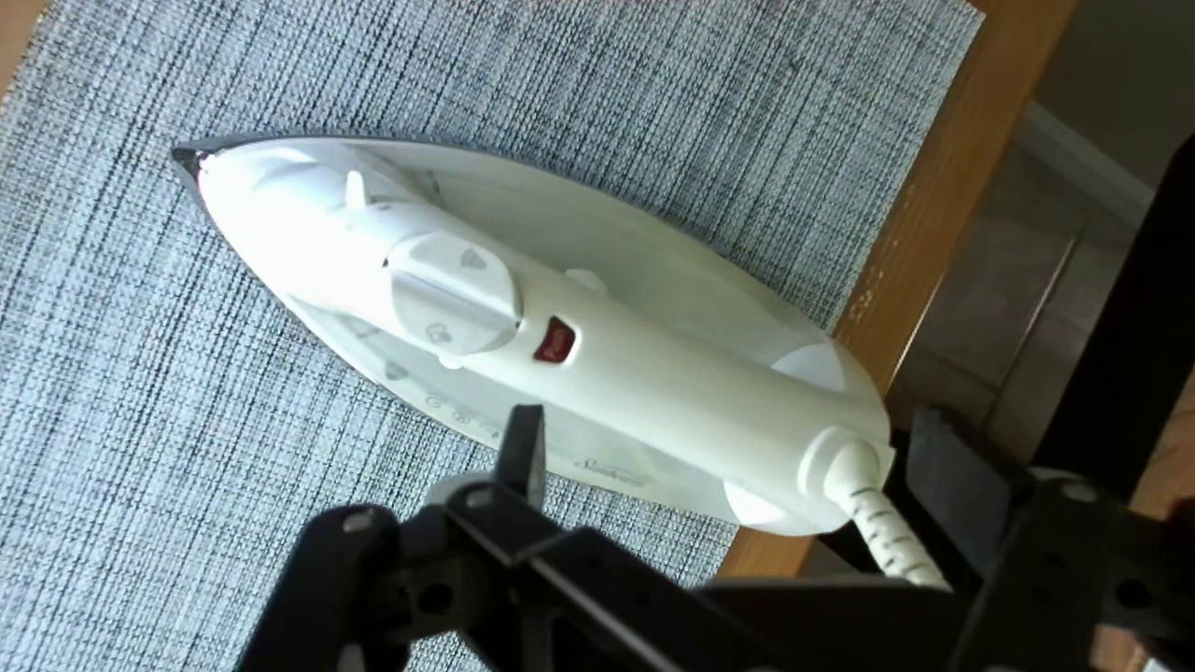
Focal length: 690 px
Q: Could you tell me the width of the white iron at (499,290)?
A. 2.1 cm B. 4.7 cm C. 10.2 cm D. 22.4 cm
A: C
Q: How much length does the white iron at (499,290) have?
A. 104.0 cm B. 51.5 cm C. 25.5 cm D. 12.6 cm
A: C
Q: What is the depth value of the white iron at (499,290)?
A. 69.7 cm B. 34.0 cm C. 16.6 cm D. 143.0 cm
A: C
